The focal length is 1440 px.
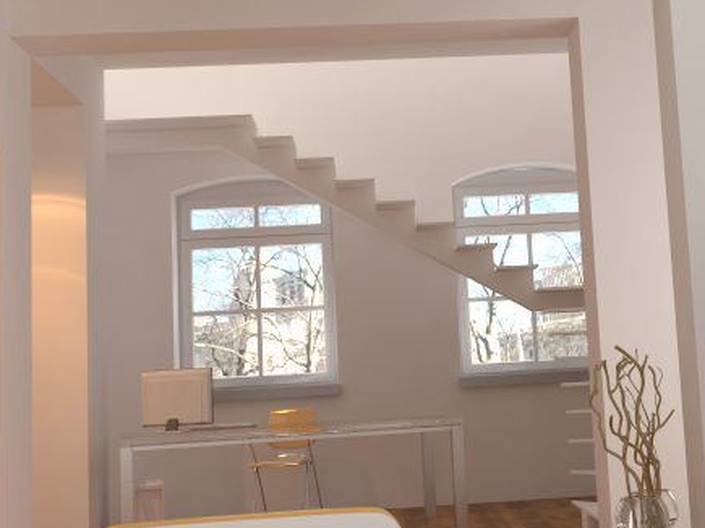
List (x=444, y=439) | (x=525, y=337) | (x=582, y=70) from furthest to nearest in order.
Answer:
(x=525, y=337) > (x=444, y=439) > (x=582, y=70)

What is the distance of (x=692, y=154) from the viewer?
17.8ft

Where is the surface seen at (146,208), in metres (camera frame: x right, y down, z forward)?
(-1.66, -0.46, 11.92)

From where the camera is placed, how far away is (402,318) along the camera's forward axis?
465 inches

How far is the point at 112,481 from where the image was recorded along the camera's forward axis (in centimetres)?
1176

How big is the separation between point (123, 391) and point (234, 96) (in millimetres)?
2531

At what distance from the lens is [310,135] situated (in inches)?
470

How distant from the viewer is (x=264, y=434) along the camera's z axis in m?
9.60

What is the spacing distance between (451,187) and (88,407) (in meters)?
3.59

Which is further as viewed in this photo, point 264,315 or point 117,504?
point 264,315

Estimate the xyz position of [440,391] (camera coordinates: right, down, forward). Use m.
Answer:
(0.72, 1.02, 11.75)

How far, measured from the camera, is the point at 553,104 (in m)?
11.9

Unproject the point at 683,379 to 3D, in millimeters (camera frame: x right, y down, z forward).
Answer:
(1309, 461, 5656)

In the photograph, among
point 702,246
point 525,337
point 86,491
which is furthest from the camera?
point 525,337

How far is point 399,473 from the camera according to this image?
11.7 m

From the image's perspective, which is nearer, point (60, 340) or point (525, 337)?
point (60, 340)

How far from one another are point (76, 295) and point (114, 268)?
1950mm

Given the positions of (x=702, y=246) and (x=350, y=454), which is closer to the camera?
(x=702, y=246)

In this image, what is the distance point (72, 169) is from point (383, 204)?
2.28m

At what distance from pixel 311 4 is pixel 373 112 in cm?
396

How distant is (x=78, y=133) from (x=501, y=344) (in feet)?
17.5

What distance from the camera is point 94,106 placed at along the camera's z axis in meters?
10.4

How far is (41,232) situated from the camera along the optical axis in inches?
393
